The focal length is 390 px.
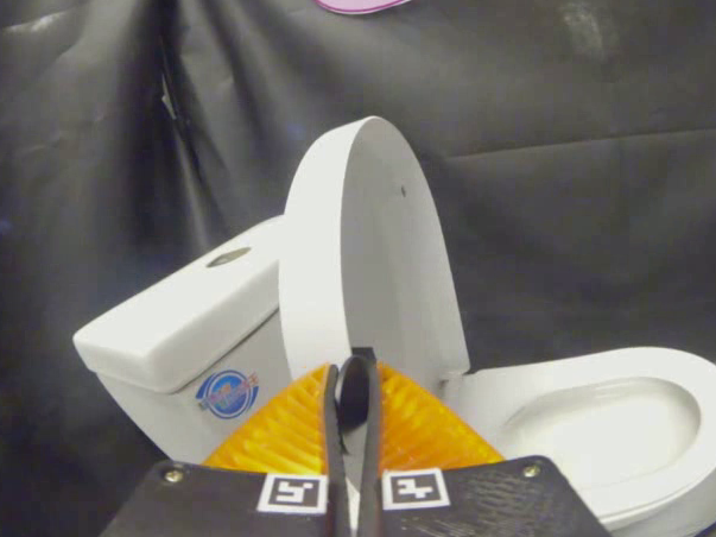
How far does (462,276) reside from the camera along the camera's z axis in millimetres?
736

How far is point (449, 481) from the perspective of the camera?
0.072m

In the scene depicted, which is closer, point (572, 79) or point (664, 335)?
point (572, 79)

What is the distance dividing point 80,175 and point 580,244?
83.2 centimetres

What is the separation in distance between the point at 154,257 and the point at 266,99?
15.55 inches

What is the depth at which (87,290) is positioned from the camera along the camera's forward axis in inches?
18.13

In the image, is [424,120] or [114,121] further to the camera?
[424,120]

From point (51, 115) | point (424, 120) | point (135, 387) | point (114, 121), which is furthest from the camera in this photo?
point (424, 120)

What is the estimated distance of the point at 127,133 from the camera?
49.3 centimetres

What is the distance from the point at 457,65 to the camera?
0.554 meters

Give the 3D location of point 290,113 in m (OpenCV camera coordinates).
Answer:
(-0.129, -0.333, 0.672)

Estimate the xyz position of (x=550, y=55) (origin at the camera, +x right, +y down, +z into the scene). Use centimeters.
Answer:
(32.4, -39.1, 49.3)

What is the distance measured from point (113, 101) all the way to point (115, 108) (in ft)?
0.047

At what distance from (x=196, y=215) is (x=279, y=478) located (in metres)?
0.632

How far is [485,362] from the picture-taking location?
81.8 cm

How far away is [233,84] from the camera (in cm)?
61.4

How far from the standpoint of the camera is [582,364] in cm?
43.3

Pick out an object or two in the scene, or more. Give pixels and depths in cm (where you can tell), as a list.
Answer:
- tank [190, 327]: 21.8 cm
- toilet lid [361, 254]
- seat [689, 378]
- open bowl [606, 438]
